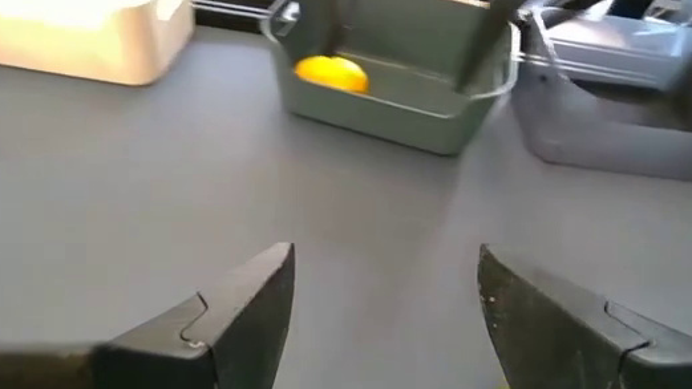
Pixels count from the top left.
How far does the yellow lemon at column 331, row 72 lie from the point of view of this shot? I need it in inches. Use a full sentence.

The yellow lemon at column 331, row 72 appears at a camera distance of 14.5 in.

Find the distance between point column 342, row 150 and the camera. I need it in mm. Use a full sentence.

Seen from the camera, point column 342, row 150 lies at a depth of 365 mm.

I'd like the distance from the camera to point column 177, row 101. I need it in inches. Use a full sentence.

In this image, the depth of point column 177, row 101 is roughly 15.2 in.

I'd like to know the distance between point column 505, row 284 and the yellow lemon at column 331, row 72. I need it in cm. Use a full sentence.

Measured point to point, point column 505, row 284 and the yellow lemon at column 331, row 72 are 30.9 cm apart.

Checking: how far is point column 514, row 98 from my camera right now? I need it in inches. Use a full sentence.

Seen from the camera, point column 514, row 98 lies at a depth of 17.1 in.

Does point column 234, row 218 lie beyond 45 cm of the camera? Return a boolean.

False

